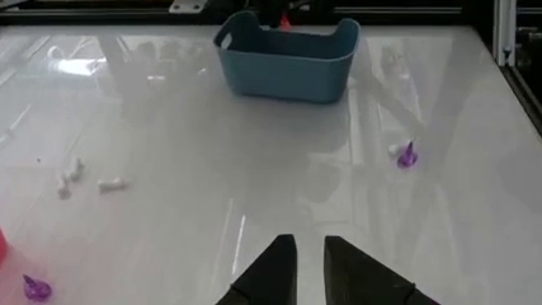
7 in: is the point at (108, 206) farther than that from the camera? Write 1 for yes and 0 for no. 1
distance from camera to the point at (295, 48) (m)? 0.518 m.
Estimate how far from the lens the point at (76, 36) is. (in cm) 61.1 cm.
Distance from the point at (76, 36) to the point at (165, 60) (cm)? 16.5 cm.
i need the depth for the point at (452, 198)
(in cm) 35.3 cm.
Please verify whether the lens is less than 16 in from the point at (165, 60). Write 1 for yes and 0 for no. 0
